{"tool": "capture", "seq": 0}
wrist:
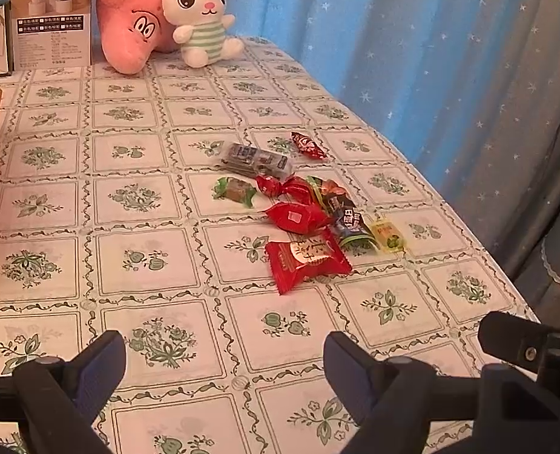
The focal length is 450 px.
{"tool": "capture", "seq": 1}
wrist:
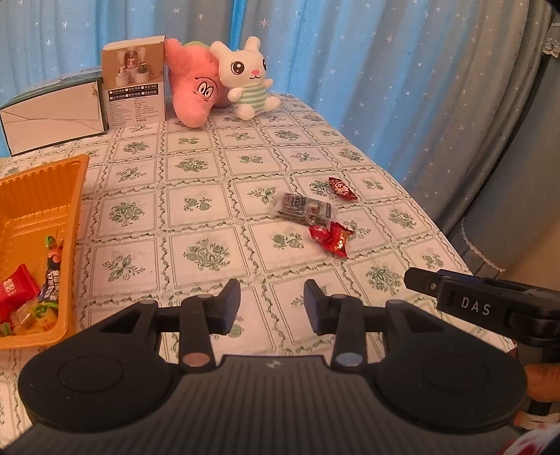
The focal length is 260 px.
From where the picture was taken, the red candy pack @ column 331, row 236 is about 324 mm away.
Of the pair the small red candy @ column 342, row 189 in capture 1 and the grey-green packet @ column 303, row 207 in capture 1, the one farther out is the small red candy.
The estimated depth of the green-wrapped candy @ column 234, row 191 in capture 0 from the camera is 461 mm.
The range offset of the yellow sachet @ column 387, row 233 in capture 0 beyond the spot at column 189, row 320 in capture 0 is 117 mm.
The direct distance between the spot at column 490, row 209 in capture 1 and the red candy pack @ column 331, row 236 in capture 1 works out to 1084 mm.
